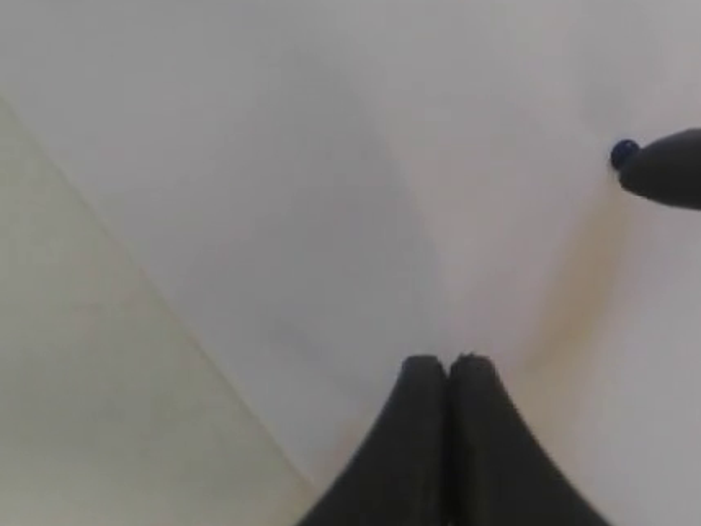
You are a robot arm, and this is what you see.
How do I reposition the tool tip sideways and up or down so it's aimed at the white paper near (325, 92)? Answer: left 0.7 inches, up 1.8 inches
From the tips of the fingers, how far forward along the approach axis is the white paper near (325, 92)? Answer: roughly 0.8 inches
